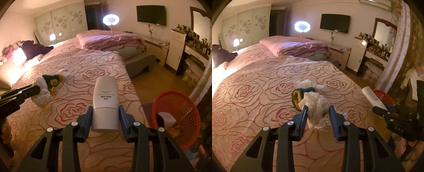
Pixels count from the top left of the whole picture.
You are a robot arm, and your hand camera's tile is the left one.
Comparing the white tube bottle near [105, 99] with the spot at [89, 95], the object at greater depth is the spot at [89, 95].
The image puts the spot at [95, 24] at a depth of three thousand seventy-three millimetres.
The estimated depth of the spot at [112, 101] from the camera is one hundred sixteen millimetres.
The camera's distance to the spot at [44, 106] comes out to one hundred forty-six millimetres.
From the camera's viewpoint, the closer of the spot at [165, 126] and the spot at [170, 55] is the spot at [165, 126].
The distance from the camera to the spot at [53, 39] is one thousand eight hundred fifty-two millimetres.
